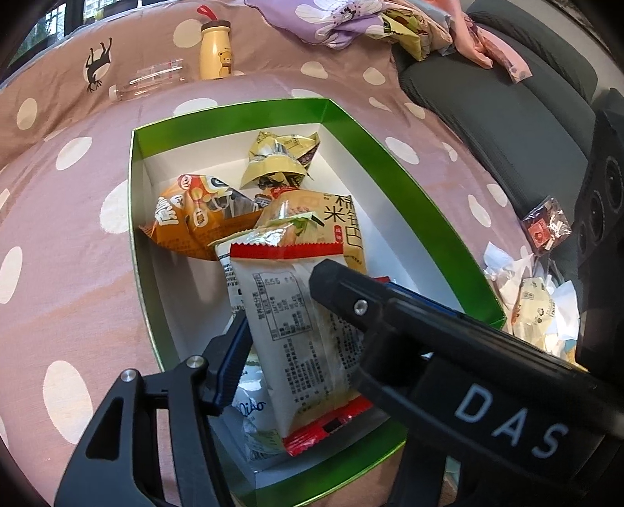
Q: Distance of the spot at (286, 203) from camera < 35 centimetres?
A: yes
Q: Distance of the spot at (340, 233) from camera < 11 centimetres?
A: no
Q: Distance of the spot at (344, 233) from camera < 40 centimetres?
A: yes
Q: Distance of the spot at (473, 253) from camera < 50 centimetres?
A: yes
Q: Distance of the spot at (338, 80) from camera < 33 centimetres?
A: no
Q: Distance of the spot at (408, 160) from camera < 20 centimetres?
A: no
